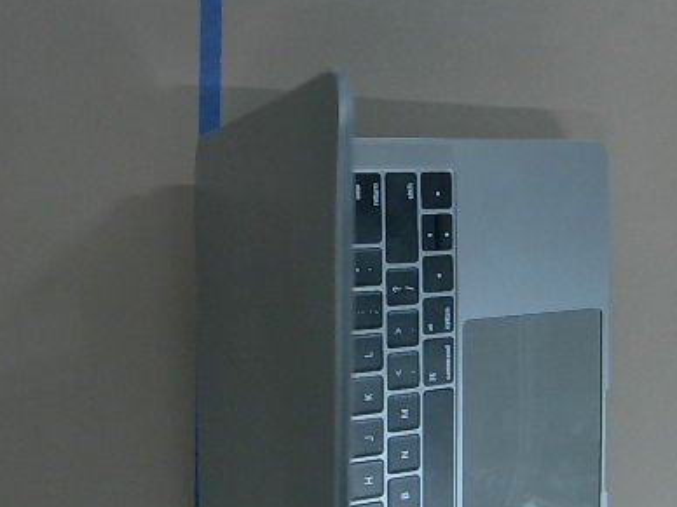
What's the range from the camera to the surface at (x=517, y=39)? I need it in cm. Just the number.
41.5
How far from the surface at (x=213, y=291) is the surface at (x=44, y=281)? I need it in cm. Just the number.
8.3
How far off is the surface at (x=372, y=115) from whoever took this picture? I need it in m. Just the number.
0.382
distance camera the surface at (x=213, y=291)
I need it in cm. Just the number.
28.8
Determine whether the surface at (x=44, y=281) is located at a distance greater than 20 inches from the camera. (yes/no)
No
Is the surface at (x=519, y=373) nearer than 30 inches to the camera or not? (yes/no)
Yes
